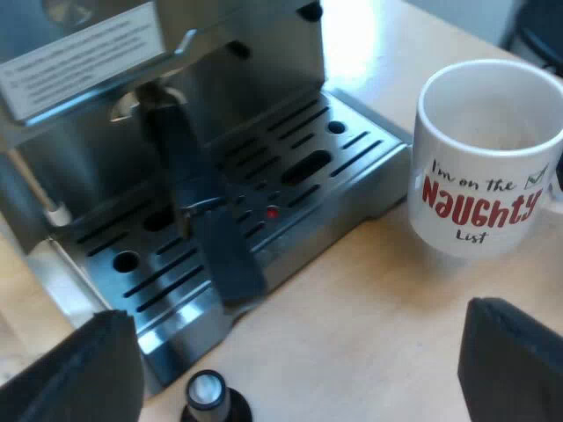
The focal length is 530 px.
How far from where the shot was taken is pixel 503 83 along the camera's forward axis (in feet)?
1.084

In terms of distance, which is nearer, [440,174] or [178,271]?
[440,174]

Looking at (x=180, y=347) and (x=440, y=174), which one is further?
(x=180, y=347)

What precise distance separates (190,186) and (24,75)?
7.7 centimetres

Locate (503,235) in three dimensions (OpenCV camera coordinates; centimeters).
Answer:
(13.5, 0.7, 33.7)

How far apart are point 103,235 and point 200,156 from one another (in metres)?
0.180

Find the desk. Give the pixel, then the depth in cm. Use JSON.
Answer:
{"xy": [369, 299], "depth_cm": 43.2}

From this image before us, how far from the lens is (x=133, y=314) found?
35.8 cm

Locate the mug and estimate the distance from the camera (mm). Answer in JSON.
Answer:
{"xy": [484, 167], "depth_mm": 292}

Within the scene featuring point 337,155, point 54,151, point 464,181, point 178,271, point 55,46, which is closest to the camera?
point 55,46

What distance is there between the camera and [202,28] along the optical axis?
24.6 centimetres

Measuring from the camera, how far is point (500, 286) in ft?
1.452

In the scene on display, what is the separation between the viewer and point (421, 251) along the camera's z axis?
0.464m

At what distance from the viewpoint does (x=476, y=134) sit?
357 millimetres

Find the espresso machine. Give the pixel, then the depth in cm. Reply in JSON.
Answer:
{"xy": [220, 79], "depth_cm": 42.4}

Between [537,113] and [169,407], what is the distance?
0.308m

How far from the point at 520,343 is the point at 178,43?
7.92 inches

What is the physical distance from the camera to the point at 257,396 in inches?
14.98

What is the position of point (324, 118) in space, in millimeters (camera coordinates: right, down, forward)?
(32, -97, 487)

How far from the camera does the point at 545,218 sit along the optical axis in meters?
0.490

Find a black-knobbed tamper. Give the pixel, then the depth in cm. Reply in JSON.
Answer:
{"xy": [208, 396], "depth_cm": 31.1}

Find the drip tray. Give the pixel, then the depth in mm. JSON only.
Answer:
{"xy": [352, 154], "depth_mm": 457}
